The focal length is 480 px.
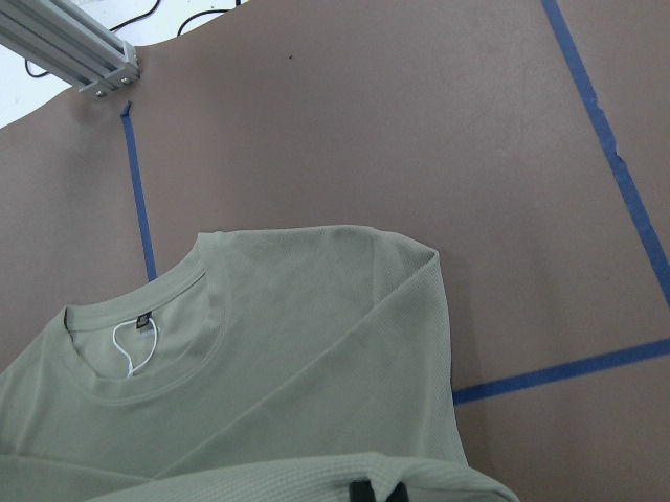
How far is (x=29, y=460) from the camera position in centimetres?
46.3

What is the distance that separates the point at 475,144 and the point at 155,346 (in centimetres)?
32.8

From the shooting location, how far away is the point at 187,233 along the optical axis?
1.490 ft

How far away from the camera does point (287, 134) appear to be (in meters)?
0.438

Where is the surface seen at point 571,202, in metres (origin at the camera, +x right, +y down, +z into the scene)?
(0.170, -0.034, 0.351)

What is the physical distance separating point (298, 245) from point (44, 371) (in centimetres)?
29.4

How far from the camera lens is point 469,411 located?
350mm

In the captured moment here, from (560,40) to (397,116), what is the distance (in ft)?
0.446

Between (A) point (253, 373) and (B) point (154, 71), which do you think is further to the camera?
(B) point (154, 71)

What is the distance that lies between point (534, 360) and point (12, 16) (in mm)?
490

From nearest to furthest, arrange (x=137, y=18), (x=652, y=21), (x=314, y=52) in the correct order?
(x=652, y=21) → (x=314, y=52) → (x=137, y=18)

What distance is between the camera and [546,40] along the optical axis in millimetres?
376

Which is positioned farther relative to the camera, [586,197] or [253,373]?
[253,373]

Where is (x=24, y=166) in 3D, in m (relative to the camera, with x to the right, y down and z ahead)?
(-0.348, -0.092, 0.538)

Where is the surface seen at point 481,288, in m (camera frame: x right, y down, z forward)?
(0.108, 0.029, 0.362)

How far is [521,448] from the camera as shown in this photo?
1.096 feet

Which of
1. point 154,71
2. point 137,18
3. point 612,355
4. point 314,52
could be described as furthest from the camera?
point 137,18

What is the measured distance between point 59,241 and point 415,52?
1.312 ft

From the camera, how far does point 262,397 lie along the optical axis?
1.309ft

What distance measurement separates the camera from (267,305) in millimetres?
411

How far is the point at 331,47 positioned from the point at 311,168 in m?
0.115

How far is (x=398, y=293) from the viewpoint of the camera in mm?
373

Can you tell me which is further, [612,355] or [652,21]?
[652,21]
